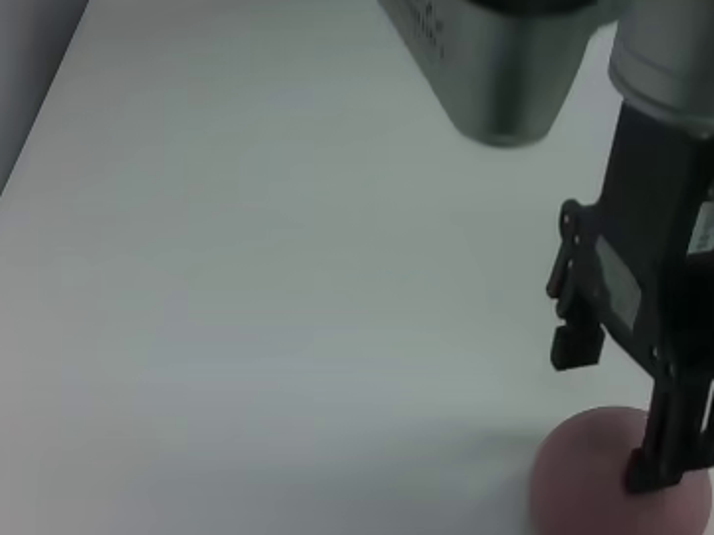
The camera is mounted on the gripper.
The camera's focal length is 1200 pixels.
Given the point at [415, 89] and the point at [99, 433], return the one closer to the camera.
The point at [99, 433]

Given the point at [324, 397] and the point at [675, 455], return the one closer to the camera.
The point at [675, 455]

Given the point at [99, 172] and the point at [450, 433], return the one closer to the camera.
The point at [450, 433]

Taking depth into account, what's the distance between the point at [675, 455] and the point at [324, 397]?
0.187 metres

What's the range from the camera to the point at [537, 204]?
0.606 metres

